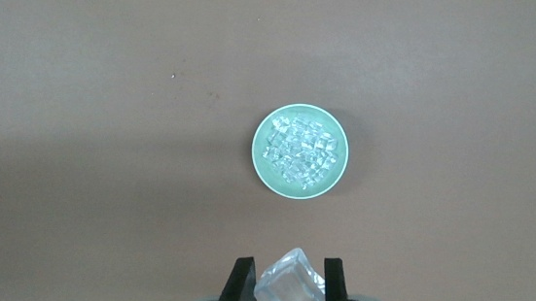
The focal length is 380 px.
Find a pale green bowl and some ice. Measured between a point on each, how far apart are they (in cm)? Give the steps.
Pale green bowl: pixel (275, 183), depth ≈ 54.9 cm
Ice: pixel (288, 289), depth ≈ 15.8 cm
Offset across the image ≈ 4.4 cm
Depth offset = 54.9 − 15.8 = 39.1 cm
Straight-line distance = √(offset across the image² + depth offset²) = √(4.4² + 39.1²) = 39.3 cm
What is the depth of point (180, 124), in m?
0.573
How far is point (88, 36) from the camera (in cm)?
55.9
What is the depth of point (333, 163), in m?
0.553
